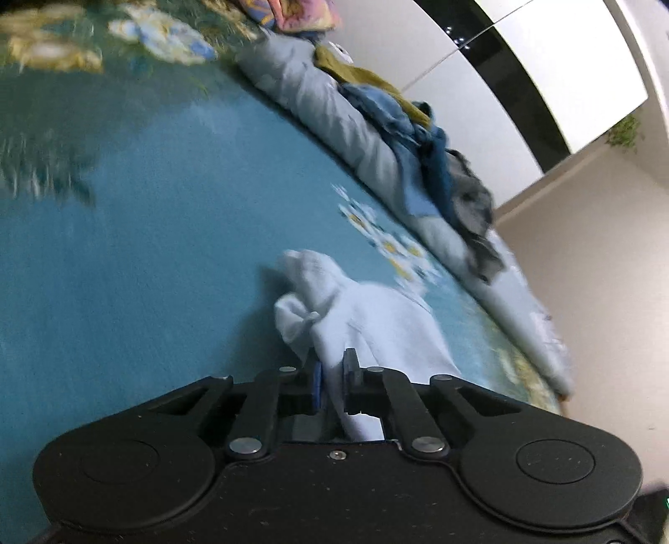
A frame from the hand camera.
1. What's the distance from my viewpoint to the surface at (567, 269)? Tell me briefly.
Relative to the camera, the surface at (567, 269) sits at a depth of 235.3 centimetres.
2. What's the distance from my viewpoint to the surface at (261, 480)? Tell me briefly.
Relative to the camera, the surface at (261, 480) sits at a depth of 4.9 centimetres.
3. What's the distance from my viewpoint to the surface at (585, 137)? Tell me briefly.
Relative to the camera, the surface at (585, 137) sits at a depth of 149.0 centimetres.
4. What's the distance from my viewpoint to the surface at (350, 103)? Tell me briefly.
Relative to the camera, the surface at (350, 103) sits at a depth of 46.3 centimetres.
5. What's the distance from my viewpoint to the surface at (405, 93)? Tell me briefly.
Relative to the camera, the surface at (405, 93) sits at a depth of 153.5 centimetres.
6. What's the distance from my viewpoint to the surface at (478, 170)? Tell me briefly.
Relative to the camera, the surface at (478, 170) sits at a depth of 179.8 centimetres.
